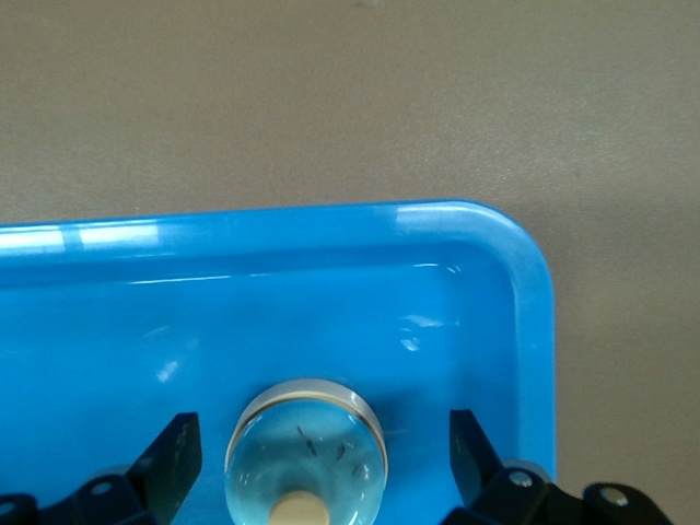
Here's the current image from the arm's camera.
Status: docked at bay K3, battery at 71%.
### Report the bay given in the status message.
Bay K3

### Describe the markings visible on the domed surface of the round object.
There are a few small, thin dark marks on it.

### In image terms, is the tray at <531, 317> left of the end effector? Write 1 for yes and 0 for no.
0

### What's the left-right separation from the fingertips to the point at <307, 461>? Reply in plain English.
The side offset from the fingertips to the point at <307, 461> works out to 0.5 centimetres to the left.

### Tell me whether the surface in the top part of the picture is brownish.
Yes, the surface there is a plain brownish colour.

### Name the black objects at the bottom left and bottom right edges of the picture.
They are the fingers of the gripper.

